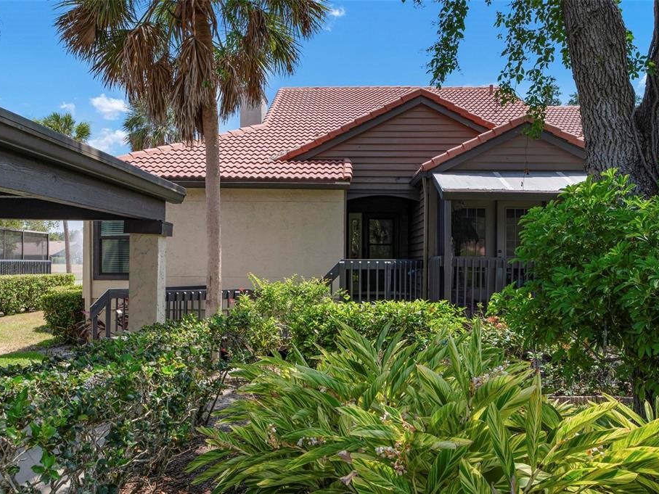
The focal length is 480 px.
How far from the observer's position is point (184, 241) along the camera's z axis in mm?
11928

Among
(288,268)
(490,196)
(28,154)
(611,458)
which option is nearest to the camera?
(611,458)

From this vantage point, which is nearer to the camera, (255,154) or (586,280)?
(586,280)

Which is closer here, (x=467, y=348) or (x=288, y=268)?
(x=467, y=348)

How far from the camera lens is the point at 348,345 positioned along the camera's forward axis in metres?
3.77

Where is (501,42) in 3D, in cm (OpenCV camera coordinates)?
(249, -295, 693)

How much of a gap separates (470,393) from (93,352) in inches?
117

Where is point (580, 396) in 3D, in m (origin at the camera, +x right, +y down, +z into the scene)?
(2.82, 1.68, 5.41)

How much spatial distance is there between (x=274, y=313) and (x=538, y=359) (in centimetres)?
409

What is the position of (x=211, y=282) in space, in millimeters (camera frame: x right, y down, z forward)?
(-2080, 627, 8423)

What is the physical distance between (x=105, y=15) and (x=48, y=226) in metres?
62.7

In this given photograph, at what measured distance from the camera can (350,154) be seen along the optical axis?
12731 mm

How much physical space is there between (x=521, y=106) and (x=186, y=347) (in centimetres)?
1451

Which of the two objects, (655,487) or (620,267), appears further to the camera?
(620,267)

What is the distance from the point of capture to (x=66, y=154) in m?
3.45

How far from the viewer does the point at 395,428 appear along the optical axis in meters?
2.52

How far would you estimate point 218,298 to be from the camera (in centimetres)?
846

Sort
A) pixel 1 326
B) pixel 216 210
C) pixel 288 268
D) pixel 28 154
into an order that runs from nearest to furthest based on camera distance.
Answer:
pixel 28 154 < pixel 216 210 < pixel 288 268 < pixel 1 326

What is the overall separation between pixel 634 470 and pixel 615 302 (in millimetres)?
1402

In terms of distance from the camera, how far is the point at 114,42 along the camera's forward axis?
816cm

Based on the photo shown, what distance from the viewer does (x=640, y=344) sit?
334 centimetres

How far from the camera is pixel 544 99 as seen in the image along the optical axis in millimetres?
6799

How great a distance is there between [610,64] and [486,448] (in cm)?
408
